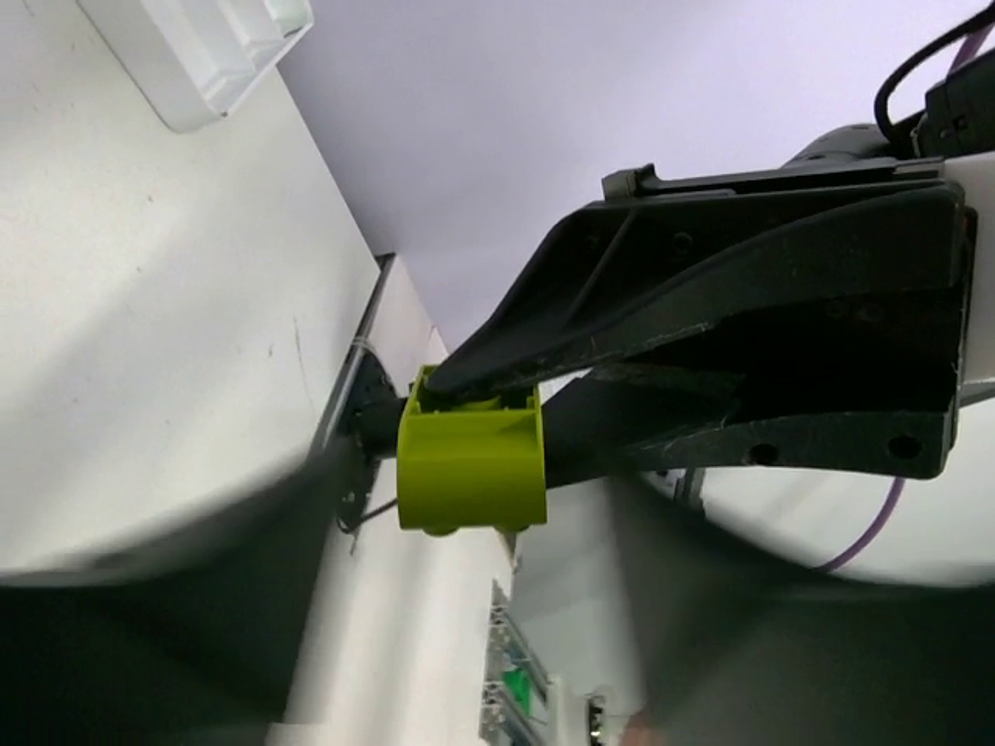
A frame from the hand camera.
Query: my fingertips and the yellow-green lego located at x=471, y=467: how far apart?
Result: I'd put it at 0.01 metres.
